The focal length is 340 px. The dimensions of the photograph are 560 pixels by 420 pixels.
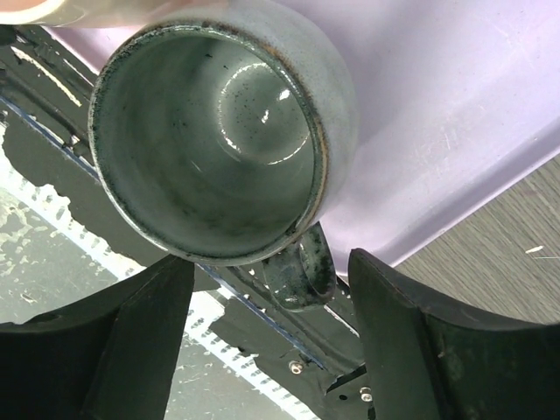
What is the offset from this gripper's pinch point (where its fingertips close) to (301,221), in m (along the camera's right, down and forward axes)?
(0.011, -0.015, -0.039)

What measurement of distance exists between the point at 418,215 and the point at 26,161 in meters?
0.259

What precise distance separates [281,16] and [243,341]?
0.227 m

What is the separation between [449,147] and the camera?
171 mm

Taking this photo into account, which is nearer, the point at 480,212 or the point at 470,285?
the point at 480,212

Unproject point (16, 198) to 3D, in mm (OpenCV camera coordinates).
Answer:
(-194, -12, 254)

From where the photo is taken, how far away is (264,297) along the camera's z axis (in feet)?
0.804

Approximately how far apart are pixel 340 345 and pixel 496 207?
0.455 feet

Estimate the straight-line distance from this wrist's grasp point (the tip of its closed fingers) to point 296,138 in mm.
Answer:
70

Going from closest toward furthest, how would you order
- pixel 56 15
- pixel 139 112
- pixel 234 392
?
pixel 56 15 < pixel 139 112 < pixel 234 392

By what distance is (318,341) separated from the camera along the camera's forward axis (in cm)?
25.1

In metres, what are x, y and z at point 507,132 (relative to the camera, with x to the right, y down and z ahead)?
(0.110, -0.039, 0.162)

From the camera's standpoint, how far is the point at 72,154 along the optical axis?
0.226m

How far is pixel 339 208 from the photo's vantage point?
0.655 feet

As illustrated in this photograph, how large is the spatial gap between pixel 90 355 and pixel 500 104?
0.185 metres

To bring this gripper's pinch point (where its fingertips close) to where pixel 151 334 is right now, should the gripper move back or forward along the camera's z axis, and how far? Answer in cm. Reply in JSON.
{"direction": "back", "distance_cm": 4.8}

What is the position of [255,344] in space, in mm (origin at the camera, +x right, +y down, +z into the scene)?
(-15, 100, 264)

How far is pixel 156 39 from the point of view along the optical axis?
0.311ft

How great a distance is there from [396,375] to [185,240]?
3.31 inches

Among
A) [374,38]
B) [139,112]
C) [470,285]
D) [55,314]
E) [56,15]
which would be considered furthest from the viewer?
[470,285]

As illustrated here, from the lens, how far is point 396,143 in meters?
0.176

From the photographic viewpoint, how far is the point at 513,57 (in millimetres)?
149

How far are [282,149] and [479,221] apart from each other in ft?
0.378

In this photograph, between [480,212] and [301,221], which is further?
[480,212]

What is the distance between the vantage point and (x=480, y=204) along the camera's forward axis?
0.559ft

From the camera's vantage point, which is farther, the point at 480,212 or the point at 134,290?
the point at 480,212

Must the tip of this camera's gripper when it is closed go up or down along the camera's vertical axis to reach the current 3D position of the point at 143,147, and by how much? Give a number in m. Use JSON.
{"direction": "up", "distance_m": 0.044}
